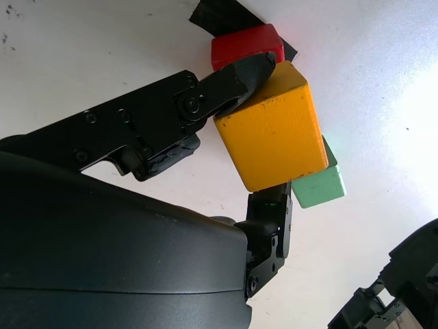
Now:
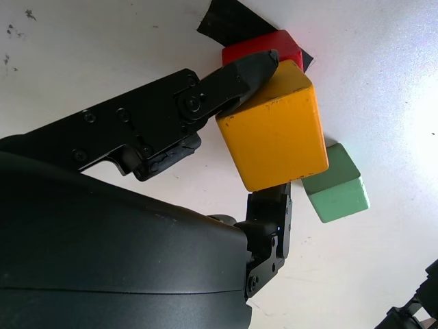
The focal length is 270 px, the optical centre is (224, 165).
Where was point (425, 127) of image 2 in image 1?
[400, 122]
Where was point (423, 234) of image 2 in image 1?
[398, 224]
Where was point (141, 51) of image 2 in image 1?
[135, 37]
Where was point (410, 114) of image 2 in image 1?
[386, 109]
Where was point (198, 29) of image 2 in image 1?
[190, 19]
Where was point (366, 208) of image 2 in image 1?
[342, 195]
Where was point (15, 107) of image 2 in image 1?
[11, 86]
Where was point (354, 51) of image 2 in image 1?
[335, 47]
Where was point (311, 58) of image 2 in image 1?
[295, 52]
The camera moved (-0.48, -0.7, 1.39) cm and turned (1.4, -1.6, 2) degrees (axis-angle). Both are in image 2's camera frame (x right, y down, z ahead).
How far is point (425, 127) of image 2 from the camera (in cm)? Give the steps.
Match in image 1: (400, 122)
Lens distortion: small
Corrected for the turn = (400, 122) rotated by (-1.4, 1.6, -2) degrees = (409, 122)
Parallax in x = 409 − 425 = -16 px
Pixels from centre = 409 − 224 = 185 px
Depth = (focal length × move right − pixels from centre × move ahead) / parallax = (270 × (-0.48) − 185 × 1.39) / (-16) = (-129.6 − 257.15) / (-16) = -386.75 / (-16) = 24.2 cm
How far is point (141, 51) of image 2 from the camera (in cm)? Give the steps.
Match in image 1: (135, 37)
Lens distortion: small
Corrected for the turn = (135, 37) rotated by (-1.4, 1.6, -2) degrees = (140, 49)
Parallax in y = 49 − 51 = -2 px, too small to triangulate
Estimated depth ≈ 18.1 cm
